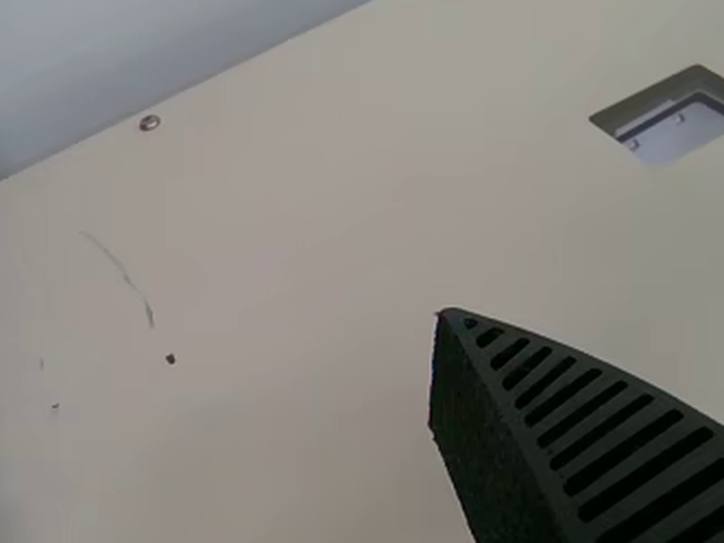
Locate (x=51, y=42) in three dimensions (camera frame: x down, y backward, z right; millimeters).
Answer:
(-150, -546, -203)

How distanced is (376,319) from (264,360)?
52mm

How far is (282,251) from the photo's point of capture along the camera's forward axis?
42.0cm

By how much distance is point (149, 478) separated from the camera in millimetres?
338

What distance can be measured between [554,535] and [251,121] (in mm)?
443

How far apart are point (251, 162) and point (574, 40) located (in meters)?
0.189

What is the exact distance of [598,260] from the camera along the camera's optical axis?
37.3cm

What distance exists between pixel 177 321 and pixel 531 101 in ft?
0.709

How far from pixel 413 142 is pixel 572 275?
0.129 metres

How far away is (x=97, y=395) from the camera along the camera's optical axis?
1.239 ft

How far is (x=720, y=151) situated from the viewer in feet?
1.325

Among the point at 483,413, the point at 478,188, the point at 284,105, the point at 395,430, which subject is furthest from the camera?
the point at 284,105

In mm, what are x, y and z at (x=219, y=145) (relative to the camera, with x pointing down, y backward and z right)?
(-74, -500, -84)

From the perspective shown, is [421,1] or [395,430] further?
[421,1]

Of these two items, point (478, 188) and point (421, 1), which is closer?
point (478, 188)

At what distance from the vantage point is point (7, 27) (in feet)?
1.736

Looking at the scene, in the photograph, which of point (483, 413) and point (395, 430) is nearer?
point (483, 413)

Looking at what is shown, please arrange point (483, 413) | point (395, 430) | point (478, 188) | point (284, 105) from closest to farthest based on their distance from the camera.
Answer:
point (483, 413)
point (395, 430)
point (478, 188)
point (284, 105)

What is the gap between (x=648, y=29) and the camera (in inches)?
19.09

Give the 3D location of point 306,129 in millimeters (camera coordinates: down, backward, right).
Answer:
(-80, -491, -33)

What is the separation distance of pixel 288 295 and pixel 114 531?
134 mm

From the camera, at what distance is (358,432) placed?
0.335 m

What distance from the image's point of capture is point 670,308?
347mm
